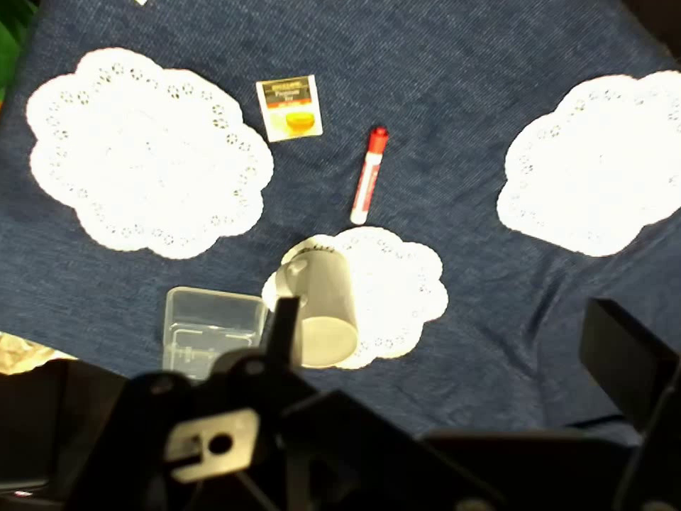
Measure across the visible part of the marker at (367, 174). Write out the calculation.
Real size ≈ 11.6 cm
Endpoints: (355, 223), (381, 126)
Size in pixels = √((381 - 355)² + (223 - 126)²) = 100 px
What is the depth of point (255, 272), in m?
0.666
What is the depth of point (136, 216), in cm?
59.5
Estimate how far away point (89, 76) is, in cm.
48.8
